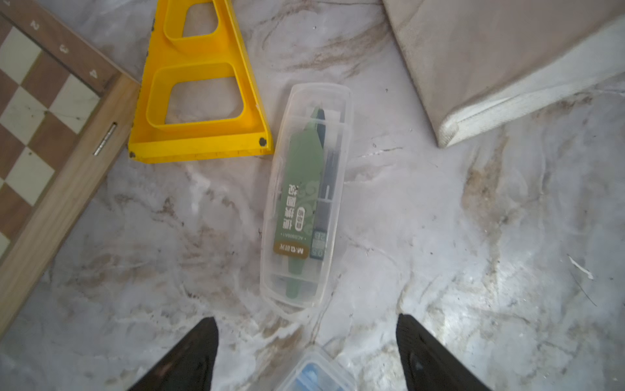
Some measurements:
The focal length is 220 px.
**Question:** The wooden chessboard at pixel (68, 98), left or right of the fingertips, and how much?
Options: right by 14.6 centimetres | left by 14.6 centimetres
**Answer:** left by 14.6 centimetres

**Question:** Along the approach direction, how far must the gripper still advance to reach the wooden chessboard at pixel (68, 98)?
Options: 8.4 centimetres | 5.3 centimetres | 13.5 centimetres
**Answer:** 8.4 centimetres

**Question:** In the tool frame, what's the up-or-down component of the offset to the wooden chessboard at pixel (68, 98) from the tool axis?
Options: up by 8.1 centimetres | down by 8.1 centimetres
**Answer:** up by 8.1 centimetres

